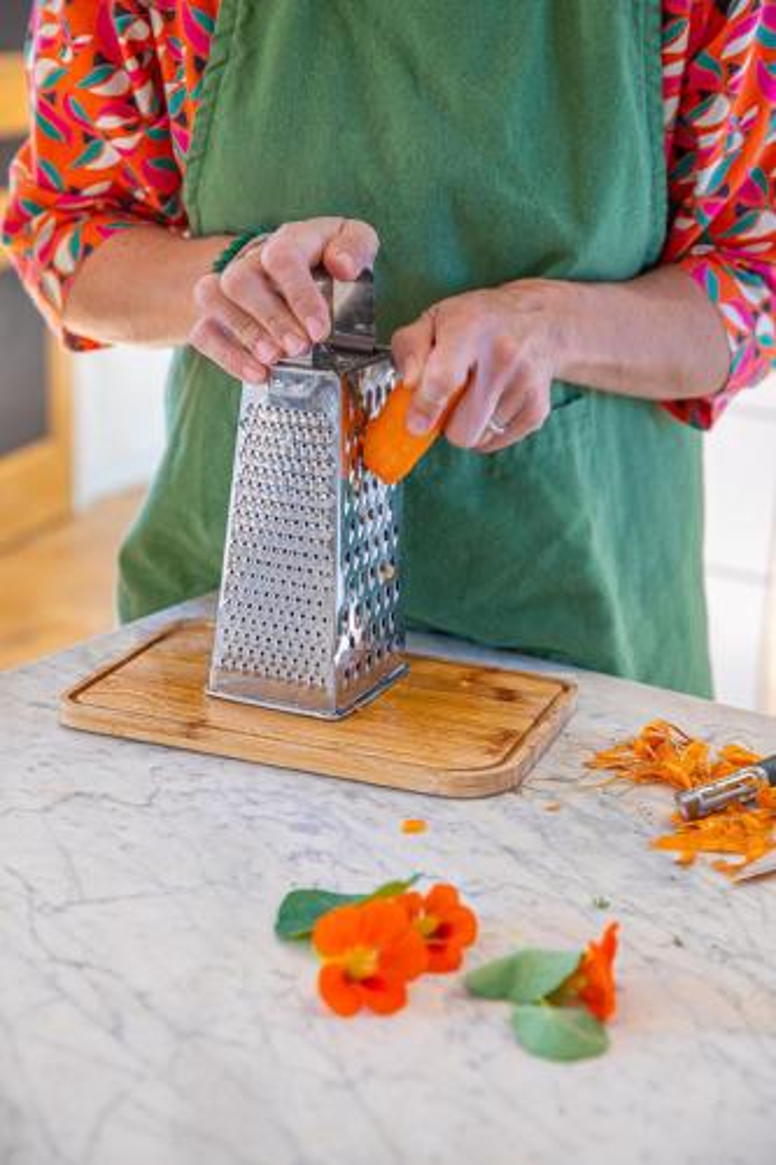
The camera sees the orange carrot piece @ x=397, y=436 at a depth of 1.38 meters.
The box grater @ x=311, y=530 has a depth from the camera of 1.41 meters.
The wooden cutting board sits 1.36 meters from the camera.
